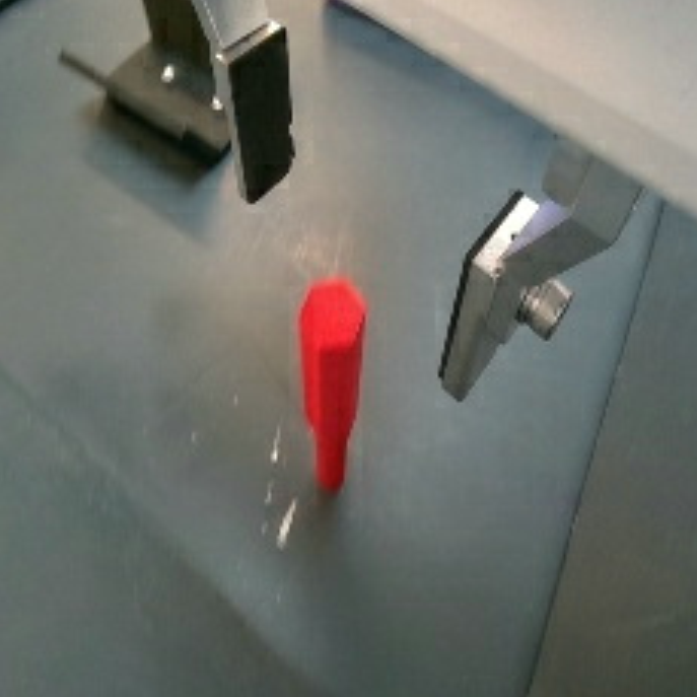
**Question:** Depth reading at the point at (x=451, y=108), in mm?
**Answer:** Approximately 367 millimeters

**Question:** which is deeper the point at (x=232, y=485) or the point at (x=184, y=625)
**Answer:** The point at (x=232, y=485)

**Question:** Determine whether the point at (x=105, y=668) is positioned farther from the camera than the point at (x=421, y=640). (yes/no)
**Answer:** No

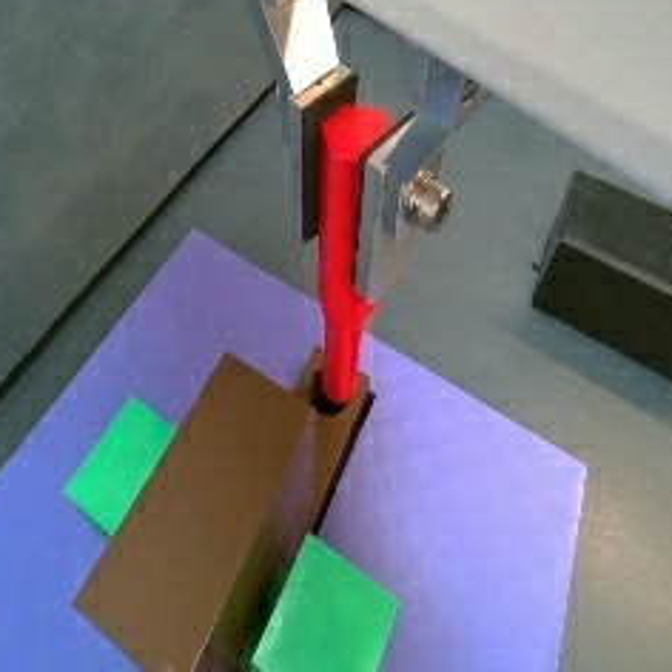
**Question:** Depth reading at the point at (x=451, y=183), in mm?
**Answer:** Approximately 383 millimeters

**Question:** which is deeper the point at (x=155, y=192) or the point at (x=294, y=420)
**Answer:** The point at (x=155, y=192)

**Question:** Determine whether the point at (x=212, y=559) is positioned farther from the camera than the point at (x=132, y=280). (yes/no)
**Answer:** No

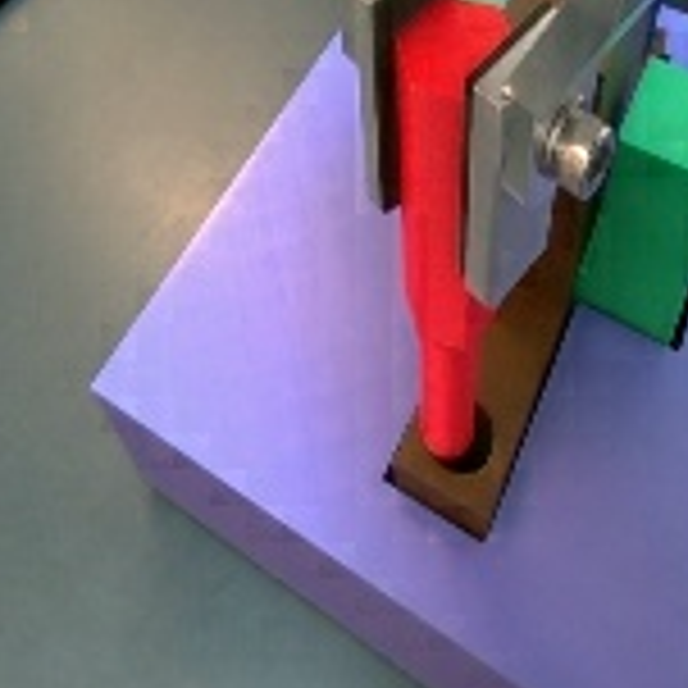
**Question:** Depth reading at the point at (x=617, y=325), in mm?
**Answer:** Approximately 228 millimeters

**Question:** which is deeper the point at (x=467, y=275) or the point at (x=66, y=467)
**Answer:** The point at (x=66, y=467)

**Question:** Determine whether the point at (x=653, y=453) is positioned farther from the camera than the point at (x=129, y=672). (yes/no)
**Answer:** No

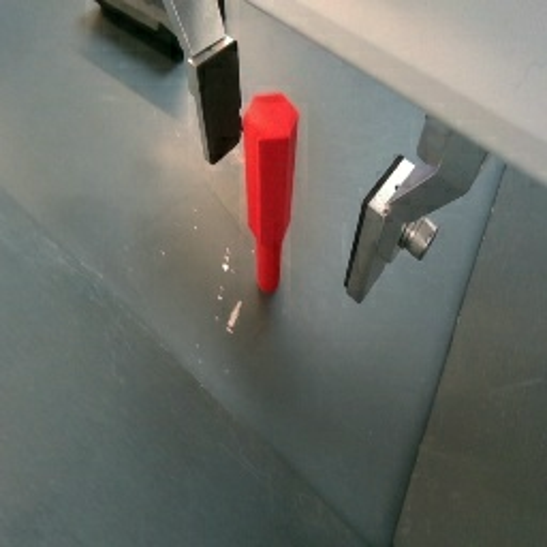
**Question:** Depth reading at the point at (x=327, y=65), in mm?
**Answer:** Approximately 303 millimeters

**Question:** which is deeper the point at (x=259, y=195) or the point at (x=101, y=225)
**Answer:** The point at (x=101, y=225)

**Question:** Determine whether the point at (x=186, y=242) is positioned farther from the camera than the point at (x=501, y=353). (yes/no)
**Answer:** Yes

